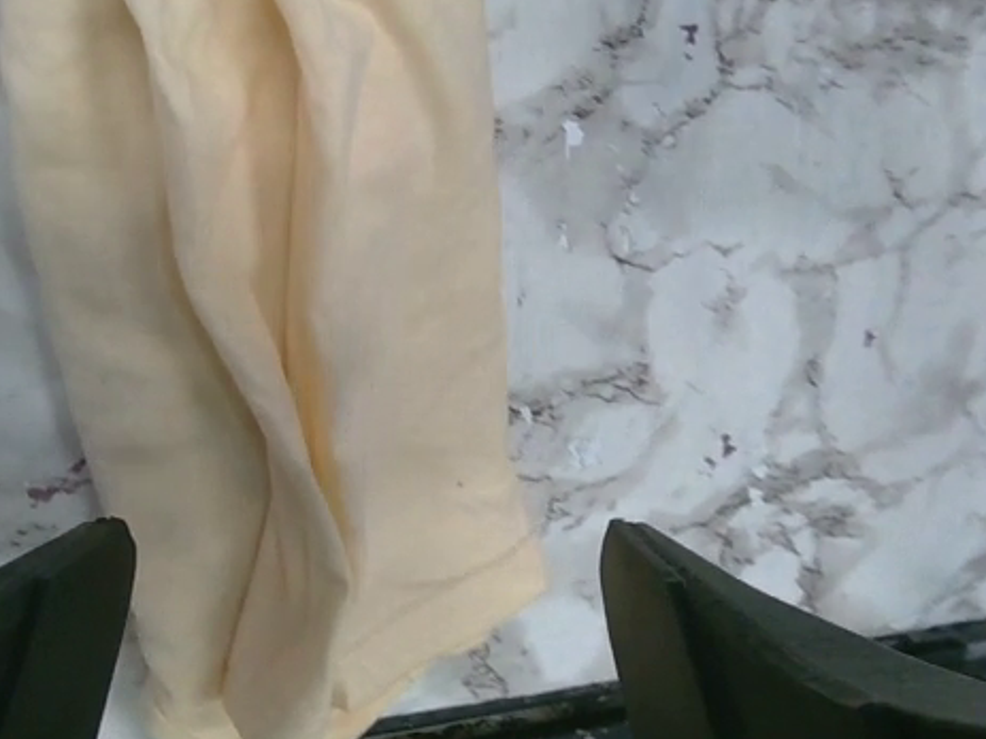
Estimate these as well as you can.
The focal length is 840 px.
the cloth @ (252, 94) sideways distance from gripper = Left by 0.021 meters
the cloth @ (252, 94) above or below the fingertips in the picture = Above
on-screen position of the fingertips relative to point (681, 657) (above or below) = Above
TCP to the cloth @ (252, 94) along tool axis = 0.067 meters
